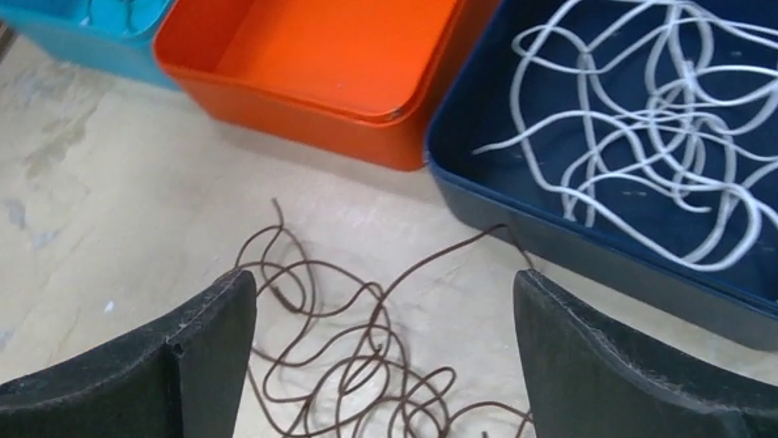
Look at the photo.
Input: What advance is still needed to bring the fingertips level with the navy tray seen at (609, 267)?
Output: 2.3 inches
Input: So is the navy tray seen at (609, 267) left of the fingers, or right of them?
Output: right
